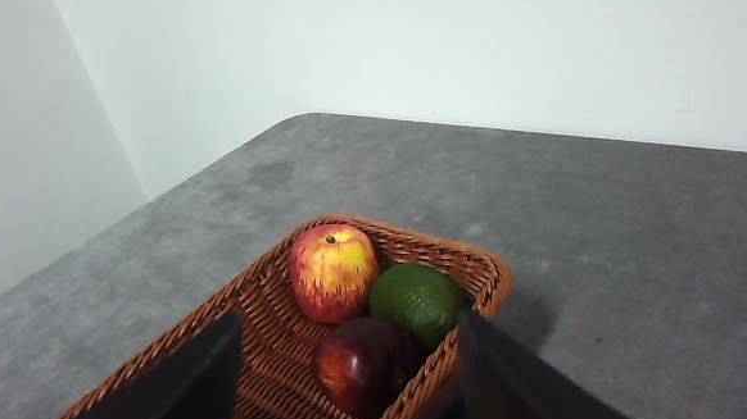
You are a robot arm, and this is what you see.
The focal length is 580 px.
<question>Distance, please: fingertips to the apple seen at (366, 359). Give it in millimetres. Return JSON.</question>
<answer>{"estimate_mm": 230}</answer>
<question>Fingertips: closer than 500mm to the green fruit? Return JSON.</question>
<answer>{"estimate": true}</answer>
